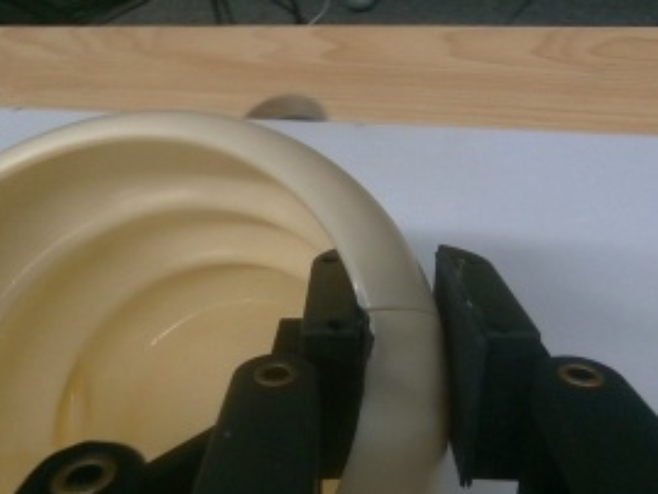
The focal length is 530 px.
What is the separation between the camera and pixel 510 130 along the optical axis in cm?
24.5

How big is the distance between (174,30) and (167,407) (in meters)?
0.283

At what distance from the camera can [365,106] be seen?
0.295 m

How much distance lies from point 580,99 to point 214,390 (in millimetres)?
232

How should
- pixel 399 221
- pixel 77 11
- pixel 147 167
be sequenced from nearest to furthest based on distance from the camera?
1. pixel 147 167
2. pixel 399 221
3. pixel 77 11

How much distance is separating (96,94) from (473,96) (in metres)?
0.231

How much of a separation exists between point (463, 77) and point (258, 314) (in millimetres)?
200

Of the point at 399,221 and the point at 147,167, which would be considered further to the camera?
the point at 399,221

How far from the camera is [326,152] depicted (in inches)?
10.11

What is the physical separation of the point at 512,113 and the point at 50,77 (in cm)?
29.4

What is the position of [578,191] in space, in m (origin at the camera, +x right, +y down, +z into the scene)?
(0.105, -0.023, 0.222)

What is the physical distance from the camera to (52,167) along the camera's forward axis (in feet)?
0.313

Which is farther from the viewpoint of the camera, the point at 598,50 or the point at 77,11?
the point at 77,11

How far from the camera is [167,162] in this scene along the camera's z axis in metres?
0.096

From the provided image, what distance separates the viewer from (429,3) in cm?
127.3

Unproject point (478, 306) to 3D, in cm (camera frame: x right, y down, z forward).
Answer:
(2.2, 0.9, 7.9)

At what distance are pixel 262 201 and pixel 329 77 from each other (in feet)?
0.745

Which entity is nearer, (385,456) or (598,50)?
(385,456)

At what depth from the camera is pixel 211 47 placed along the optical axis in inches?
13.59

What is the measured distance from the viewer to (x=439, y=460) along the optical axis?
77 mm

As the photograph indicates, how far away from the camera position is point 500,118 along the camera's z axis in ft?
0.901

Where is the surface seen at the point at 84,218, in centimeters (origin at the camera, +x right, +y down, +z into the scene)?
(-4.7, -0.5, 10.3)

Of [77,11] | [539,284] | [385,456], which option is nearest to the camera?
[385,456]
